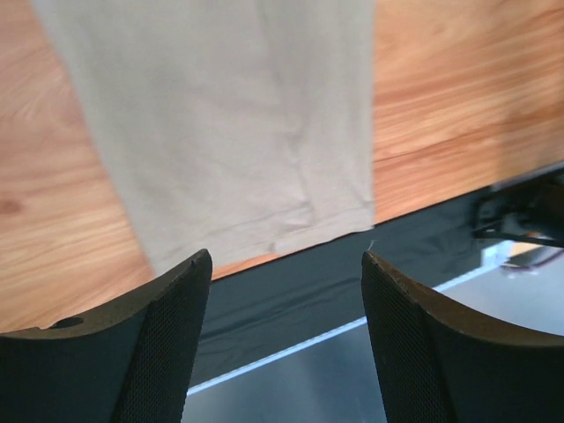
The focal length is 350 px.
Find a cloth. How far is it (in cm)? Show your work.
Position in the image: (227, 110)
Endpoints: (92, 137), (371, 137)
Size in the image = 371 - 92 = 279 px
Real size ≈ 22.1 cm
Distance = focal length * real size / size in the image = 350 * 22.1 / 279 = 27.7 cm
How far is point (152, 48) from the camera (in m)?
0.22
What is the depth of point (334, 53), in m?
0.26
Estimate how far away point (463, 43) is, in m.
0.30
